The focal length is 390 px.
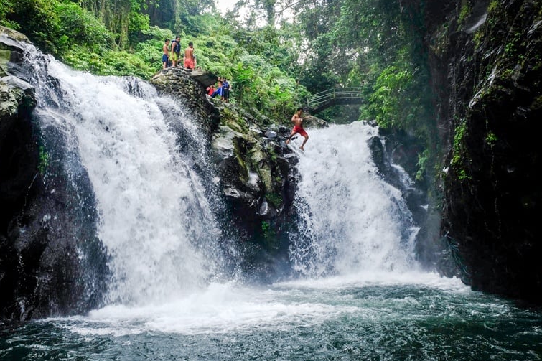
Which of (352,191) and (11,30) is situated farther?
(352,191)

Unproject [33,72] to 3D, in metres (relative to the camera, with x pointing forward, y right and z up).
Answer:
(9.46, -5.79, 2.65)

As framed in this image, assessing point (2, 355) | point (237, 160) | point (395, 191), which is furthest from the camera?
point (395, 191)

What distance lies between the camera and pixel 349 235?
54.4 ft

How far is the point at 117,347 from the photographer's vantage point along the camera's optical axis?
5.93 metres

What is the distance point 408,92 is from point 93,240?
12096mm

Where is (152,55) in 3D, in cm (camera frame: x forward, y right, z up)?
(2009, -616, 652)

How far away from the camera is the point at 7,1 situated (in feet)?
38.4

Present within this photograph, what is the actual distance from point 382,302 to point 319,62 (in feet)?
69.3

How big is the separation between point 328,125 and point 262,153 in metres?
9.22

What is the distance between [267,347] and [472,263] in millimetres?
7132

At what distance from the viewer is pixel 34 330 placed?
691 cm

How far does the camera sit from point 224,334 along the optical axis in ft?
21.7

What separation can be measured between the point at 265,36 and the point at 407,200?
964 centimetres

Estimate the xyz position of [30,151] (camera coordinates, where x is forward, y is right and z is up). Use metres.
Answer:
(8.62, -5.31, 0.65)

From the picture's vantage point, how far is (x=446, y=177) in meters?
10.3

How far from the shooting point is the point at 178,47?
51.8 ft

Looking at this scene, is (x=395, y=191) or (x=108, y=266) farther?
(x=395, y=191)

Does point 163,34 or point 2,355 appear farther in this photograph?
point 163,34

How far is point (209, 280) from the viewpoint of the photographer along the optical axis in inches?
460

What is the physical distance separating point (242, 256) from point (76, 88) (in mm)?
7558

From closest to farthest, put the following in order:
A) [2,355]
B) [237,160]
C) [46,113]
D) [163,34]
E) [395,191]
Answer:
1. [2,355]
2. [46,113]
3. [237,160]
4. [395,191]
5. [163,34]

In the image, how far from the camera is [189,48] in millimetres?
15836
